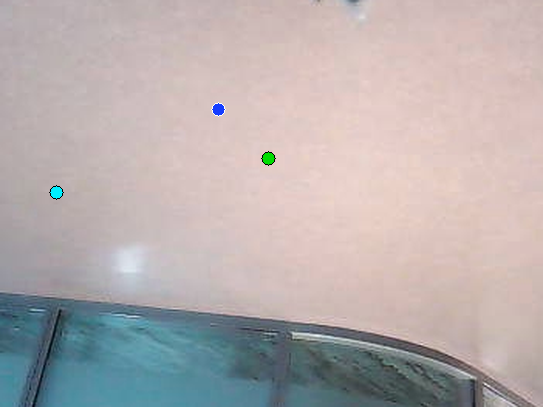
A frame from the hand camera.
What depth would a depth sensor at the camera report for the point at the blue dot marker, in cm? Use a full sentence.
The distance between the camera and the point at the blue dot marker comes out to 159cm.
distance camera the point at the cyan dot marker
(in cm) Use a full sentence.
The range from the camera to the point at the cyan dot marker is 202cm.
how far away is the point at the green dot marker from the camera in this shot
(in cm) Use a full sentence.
The distance between the lens and the point at the green dot marker is 173cm.
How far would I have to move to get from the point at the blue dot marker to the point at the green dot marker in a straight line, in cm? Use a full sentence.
Going straight from the point at the blue dot marker to the point at the green dot marker covers 21cm.
